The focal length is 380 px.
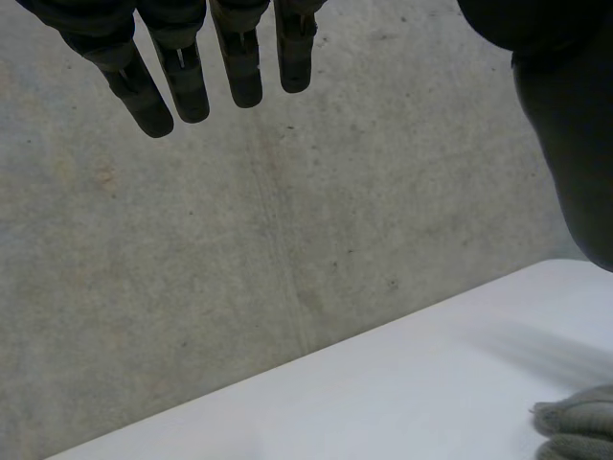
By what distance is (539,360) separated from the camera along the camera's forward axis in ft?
1.867

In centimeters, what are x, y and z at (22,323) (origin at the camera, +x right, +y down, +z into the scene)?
(-44.2, 14.0, 57.8)

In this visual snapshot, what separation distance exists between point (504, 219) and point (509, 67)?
35.2 cm

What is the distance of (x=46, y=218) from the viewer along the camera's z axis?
58.0 centimetres

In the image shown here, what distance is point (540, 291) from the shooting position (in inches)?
30.11

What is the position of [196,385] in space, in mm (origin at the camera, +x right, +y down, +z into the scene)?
(-197, 271, 665)

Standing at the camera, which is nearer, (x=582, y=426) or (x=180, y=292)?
(x=582, y=426)

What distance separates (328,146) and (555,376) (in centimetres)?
52.3

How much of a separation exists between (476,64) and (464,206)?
315 millimetres

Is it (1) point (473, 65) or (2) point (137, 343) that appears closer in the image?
(2) point (137, 343)

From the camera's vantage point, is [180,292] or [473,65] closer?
[180,292]

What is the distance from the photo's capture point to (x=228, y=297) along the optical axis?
67.6 cm

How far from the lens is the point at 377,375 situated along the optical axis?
612 mm

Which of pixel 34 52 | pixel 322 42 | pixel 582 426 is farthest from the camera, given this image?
pixel 322 42

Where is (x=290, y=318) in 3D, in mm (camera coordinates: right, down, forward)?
(-32, 163, 716)

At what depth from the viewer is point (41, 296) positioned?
58.3 centimetres

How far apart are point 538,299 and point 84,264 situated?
2.724 ft

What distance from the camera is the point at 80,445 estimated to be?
607 millimetres

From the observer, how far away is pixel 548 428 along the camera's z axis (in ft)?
1.355

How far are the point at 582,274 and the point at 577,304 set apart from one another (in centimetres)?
14.2

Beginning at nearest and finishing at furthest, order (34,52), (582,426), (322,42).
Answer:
1. (582,426)
2. (34,52)
3. (322,42)

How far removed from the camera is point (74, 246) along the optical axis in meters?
0.594

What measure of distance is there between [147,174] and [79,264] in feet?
0.590
